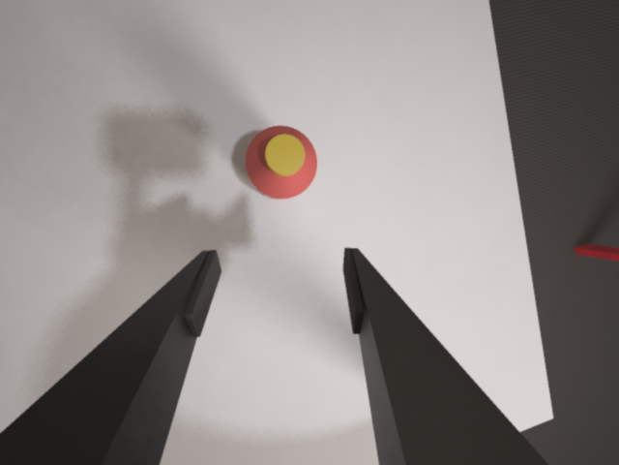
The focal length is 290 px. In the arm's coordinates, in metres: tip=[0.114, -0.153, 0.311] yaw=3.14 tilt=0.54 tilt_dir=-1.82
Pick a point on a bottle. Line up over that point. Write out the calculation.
Bottle: pixel (280, 162)
Spot straight below the gripper: (270, 219)
Gap right in the image ≈ 0.007 m
Gap up in the image ≈ 0.052 m
Image right, in the arm's axes = (cos(yaw), sin(yaw)) = (cos(3.14), sin(3.14)) = (-1.000, 0.002)
Image up, in the arm's axes = (-sin(yaw), cos(yaw)) = (-0.002, -1.000)
Move = gap right · image right + gap up · image up = 0.007 · (-1.000, 0.002) + 0.052 · (-0.002, -1.000) = (-0.007, -0.052) m
Target = tip + move = (0.114, -0.153) + (-0.007, -0.052) = (0.107, -0.205) m
Distance to move = √((-0.007)² + (-0.052)²) = 0.052 m
Lined up to begin with (within 0.02 m)? 0.052 ≥ 0.02, so no
